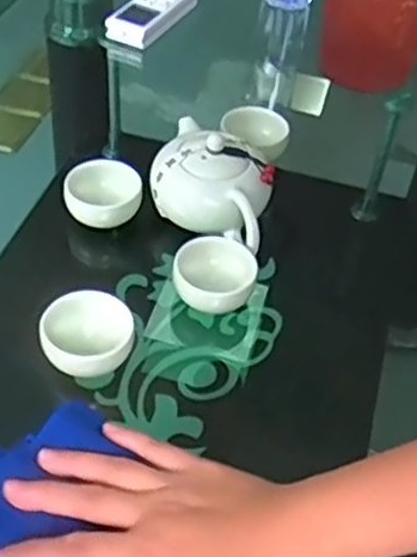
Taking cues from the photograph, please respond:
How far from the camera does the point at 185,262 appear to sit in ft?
1.77

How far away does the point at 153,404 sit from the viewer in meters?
0.66

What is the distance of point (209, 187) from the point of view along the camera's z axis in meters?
0.55

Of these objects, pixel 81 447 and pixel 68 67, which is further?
pixel 68 67

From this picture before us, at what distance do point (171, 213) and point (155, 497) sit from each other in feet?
0.80

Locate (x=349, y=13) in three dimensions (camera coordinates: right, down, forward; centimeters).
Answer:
(28.8, -54.1, 155.0)

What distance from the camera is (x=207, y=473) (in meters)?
0.41

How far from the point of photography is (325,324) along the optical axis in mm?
1103

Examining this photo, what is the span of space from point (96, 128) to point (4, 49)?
1.483 feet

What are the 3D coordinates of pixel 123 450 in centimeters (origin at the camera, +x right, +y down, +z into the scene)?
(-4.9, 9.8, 42.8)

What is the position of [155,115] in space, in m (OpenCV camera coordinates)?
(-0.106, -0.327, 1.511)

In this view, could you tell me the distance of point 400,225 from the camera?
3.200ft

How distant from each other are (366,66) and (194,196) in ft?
4.11

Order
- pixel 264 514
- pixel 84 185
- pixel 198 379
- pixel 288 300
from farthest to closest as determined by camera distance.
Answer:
1. pixel 288 300
2. pixel 198 379
3. pixel 84 185
4. pixel 264 514

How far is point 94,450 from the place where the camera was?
1.398ft

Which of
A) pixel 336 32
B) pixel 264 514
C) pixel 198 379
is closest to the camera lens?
pixel 264 514

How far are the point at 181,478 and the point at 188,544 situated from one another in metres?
0.04

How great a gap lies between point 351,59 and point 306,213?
83.7 cm

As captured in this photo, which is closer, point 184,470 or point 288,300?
point 184,470

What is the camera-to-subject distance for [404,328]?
1077 mm

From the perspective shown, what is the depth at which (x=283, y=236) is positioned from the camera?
3.378 ft

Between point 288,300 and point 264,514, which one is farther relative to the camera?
point 288,300

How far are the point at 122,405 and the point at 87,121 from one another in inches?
19.14
